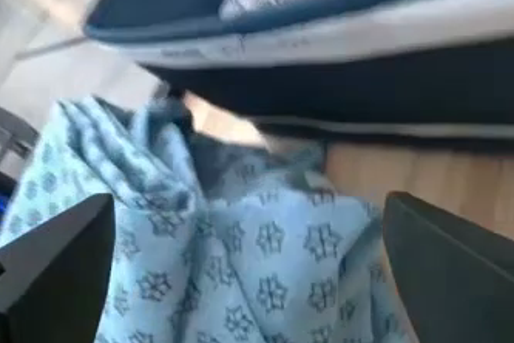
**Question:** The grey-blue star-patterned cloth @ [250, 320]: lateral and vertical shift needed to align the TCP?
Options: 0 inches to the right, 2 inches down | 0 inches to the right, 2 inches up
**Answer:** 0 inches to the right, 2 inches down

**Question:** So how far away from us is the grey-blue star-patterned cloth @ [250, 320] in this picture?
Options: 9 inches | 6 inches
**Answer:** 6 inches

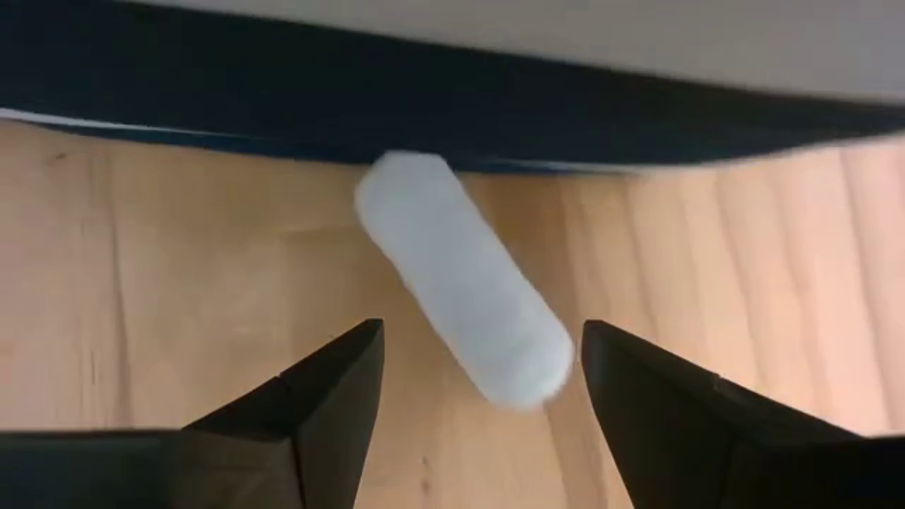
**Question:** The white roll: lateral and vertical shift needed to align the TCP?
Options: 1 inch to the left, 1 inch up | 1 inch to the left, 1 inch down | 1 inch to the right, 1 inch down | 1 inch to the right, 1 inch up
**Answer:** 1 inch to the left, 1 inch up

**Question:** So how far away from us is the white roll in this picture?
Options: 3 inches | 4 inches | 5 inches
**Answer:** 5 inches

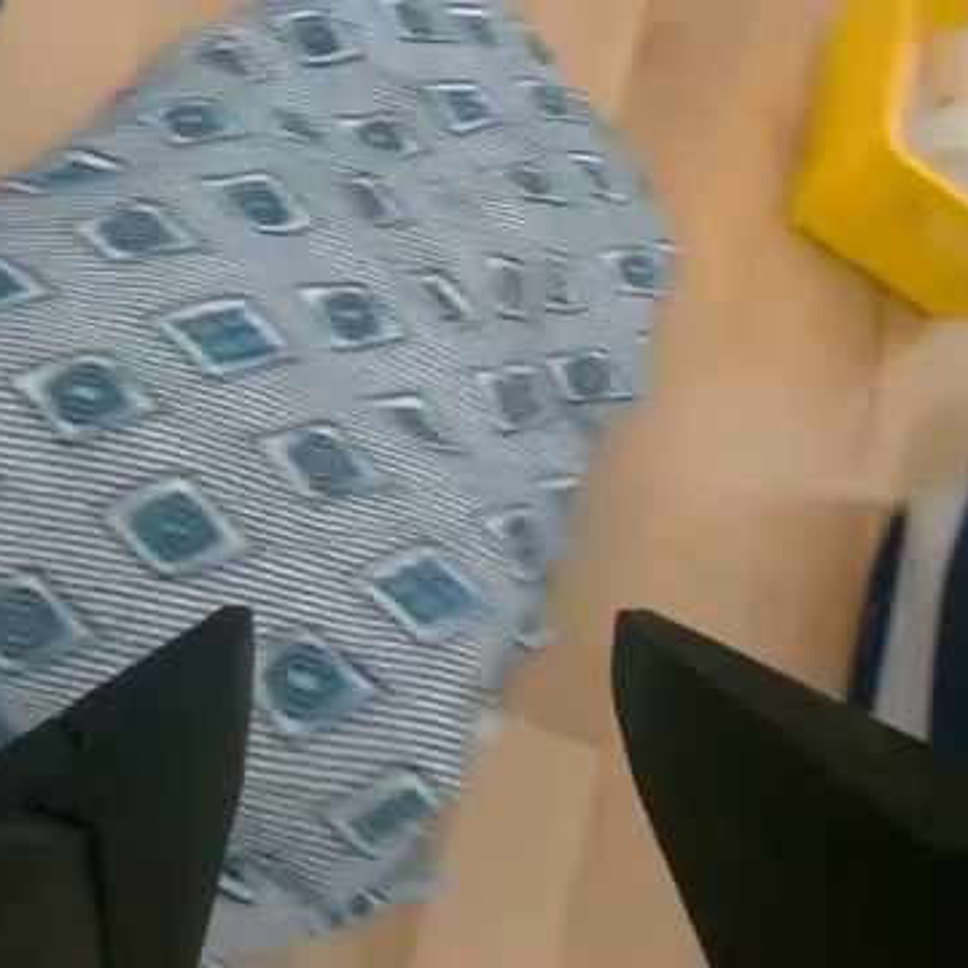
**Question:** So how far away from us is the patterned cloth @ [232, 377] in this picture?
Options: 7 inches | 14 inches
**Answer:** 7 inches

